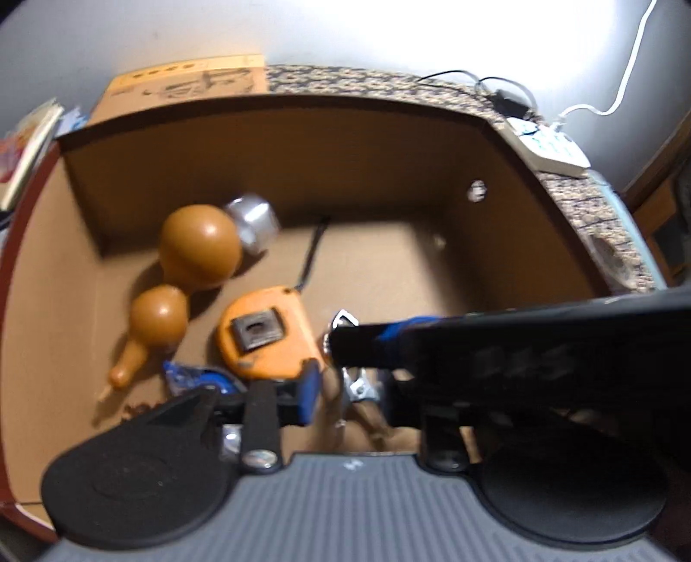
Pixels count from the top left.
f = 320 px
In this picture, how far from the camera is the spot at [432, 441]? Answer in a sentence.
The image puts the spot at [432, 441] at a depth of 6.9 cm.
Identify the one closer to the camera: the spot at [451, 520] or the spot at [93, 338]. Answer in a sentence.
Between the spot at [451, 520] and the spot at [93, 338], the one that comes first in depth is the spot at [451, 520].
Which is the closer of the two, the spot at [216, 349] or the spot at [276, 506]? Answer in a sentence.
Between the spot at [216, 349] and the spot at [276, 506], the lens is nearest to the spot at [276, 506].
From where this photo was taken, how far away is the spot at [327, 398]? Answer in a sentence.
Relative to the camera, the spot at [327, 398] sits at a depth of 19.4 cm.
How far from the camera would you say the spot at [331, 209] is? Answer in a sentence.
From the look of it, the spot at [331, 209] is 26.5 cm from the camera.
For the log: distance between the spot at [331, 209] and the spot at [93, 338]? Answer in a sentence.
The 3D distance between the spot at [331, 209] and the spot at [93, 338] comes to 21.7 cm.
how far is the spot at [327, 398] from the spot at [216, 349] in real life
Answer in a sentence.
The distance from the spot at [216, 349] to the spot at [327, 398] is 7.9 cm.
